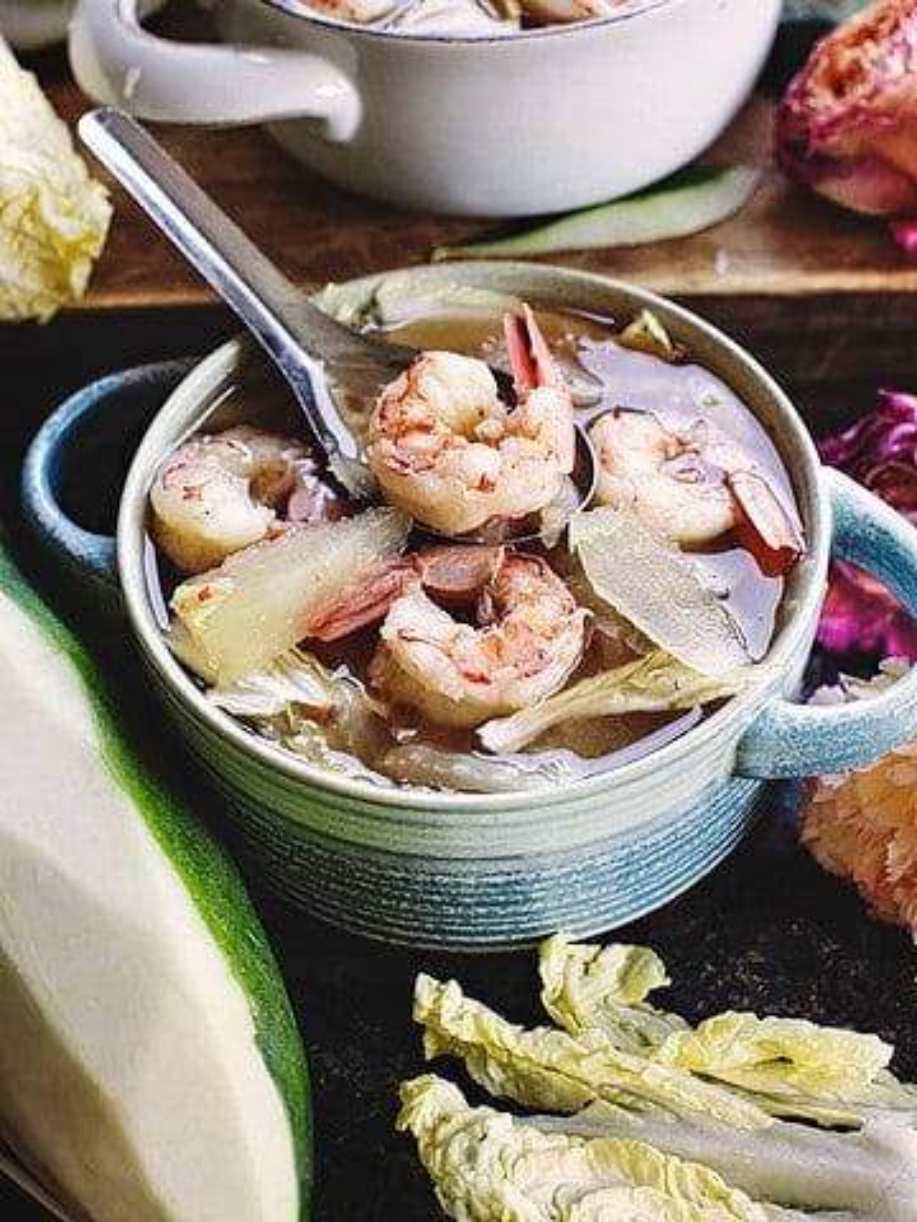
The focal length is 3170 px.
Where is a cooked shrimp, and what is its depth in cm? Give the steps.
Location: (475, 434)
Endpoints: (383, 490), (561, 380)
Size in pixels = √((561 − 383)² + (490 − 380)²) = 209 px
Actual size ≈ 4.0 cm
Depth = focal length × actual size / size in pixels = 3170 × 4.0 / 209 = 60.7 cm
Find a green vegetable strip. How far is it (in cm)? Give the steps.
Location: (627, 217)
Endpoints: (434, 260), (757, 182)
Size in pixels = √((757 − 434)² + (260 − 182)²) = 332 px
Actual size ≈ 7.4 cm
Depth = focal length × actual size / size in pixels = 3170 × 7.4 / 332 = 70.7 cm
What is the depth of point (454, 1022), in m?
0.602
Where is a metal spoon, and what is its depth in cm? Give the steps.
Location: (268, 301)
Endpoints: (80, 123), (518, 535)
Size in pixels = √((518 − 80)² + (535 − 123)²) = 601 px
Actual size ≈ 12.4 cm
Depth = focal length × actual size / size in pixels = 3170 × 12.4 / 601 = 65.4 cm
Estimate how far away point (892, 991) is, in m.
0.635
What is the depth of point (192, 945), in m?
0.582
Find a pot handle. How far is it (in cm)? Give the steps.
Location: (90, 474)
Endpoints: (59, 576), (120, 372)
Size in pixels = √((120 − 59)² + (576 − 372)²) = 213 px
Actual size ≈ 4.5 cm
Depth = focal length × actual size / size in pixels = 3170 × 4.5 / 213 = 67.0 cm
